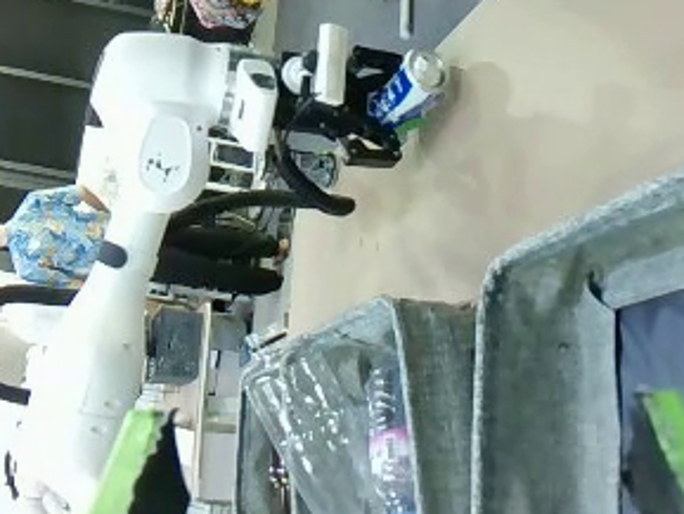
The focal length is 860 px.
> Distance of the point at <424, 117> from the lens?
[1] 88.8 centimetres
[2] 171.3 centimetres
[1] 88.8 centimetres
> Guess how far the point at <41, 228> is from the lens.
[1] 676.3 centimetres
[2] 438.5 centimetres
[2] 438.5 centimetres
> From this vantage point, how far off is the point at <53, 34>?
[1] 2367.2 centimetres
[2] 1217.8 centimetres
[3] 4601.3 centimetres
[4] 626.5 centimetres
[4] 626.5 centimetres
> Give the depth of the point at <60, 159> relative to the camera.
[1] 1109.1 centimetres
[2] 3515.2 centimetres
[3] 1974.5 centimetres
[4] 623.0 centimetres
[4] 623.0 centimetres
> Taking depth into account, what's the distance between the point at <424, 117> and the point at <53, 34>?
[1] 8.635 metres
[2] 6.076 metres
[2] 6.076 metres
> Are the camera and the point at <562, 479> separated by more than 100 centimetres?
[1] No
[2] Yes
[1] No
